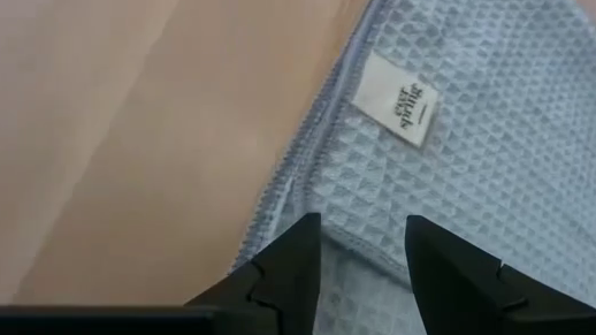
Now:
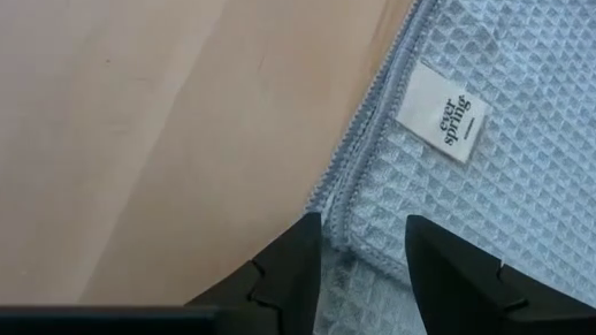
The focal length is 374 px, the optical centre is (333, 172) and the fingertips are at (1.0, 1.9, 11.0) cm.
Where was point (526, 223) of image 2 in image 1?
[481, 201]
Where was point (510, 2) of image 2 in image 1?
[455, 5]
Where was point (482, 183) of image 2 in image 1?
[438, 165]
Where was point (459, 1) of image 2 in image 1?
[409, 0]
